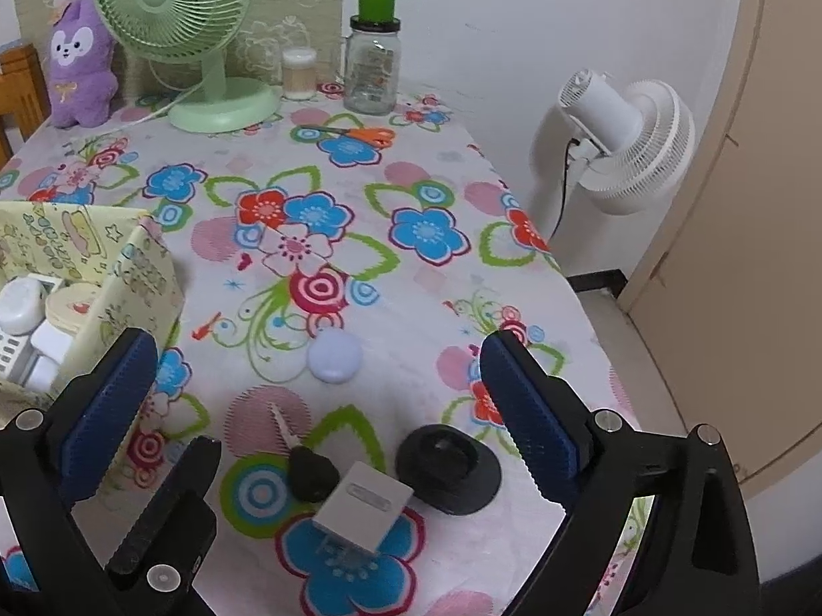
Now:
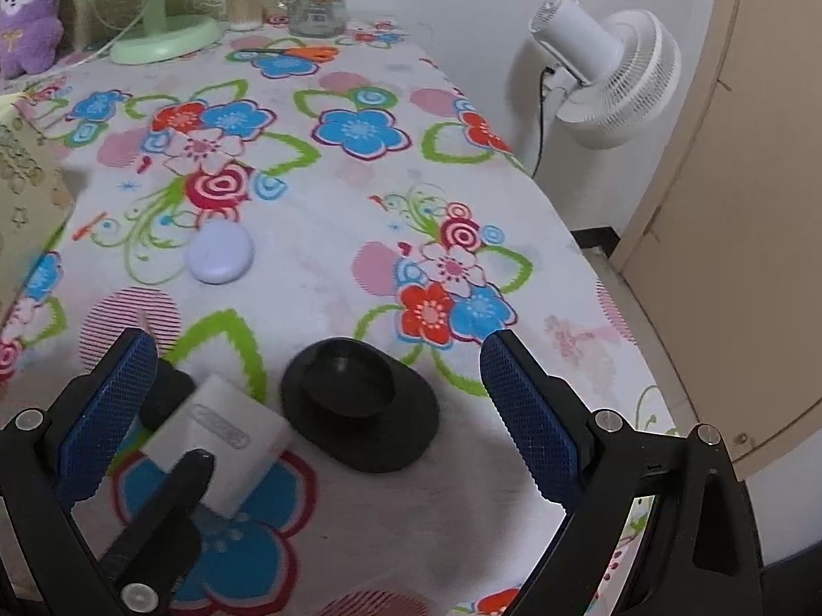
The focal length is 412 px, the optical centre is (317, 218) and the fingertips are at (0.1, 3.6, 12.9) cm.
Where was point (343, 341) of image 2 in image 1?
[442, 431]
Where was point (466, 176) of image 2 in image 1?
[515, 278]
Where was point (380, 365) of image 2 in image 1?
[466, 444]
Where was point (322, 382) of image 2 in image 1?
[429, 459]
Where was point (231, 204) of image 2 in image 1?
[334, 309]
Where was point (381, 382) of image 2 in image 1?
[466, 455]
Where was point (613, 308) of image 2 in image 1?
[620, 388]
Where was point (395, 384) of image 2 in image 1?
[477, 457]
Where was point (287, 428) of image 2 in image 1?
[412, 493]
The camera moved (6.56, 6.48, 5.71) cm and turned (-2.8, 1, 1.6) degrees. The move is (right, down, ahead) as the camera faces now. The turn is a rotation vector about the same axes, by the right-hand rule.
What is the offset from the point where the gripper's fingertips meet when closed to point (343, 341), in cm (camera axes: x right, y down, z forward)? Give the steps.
Same point in image 1: (442, 431)
Lens distortion: too large to triangulate
Depth ~ 17.3 cm
Right of the camera ~ 1.1 cm
Down from the camera ~ 5.4 cm
Offset = (right, down, depth) - fingertips = (1.1, 5.4, 17.3) - (0.1, 3.6, 12.9) = (1.0, 1.8, 4.4) cm
Would closing now pinch that exact spot? no
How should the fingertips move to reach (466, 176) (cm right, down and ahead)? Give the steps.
Same point in image 1: (515, 278)
Lens distortion: too large to triangulate
Depth ~ 28.9 cm
Right of the camera ~ 11.0 cm
Down from the camera ~ -3.2 cm
Offset = (right, down, depth) - fingertips = (11.0, -3.2, 28.9) - (0.1, 3.6, 12.9) = (10.9, -6.8, 16.0) cm
Would closing now pinch that exact spot? no
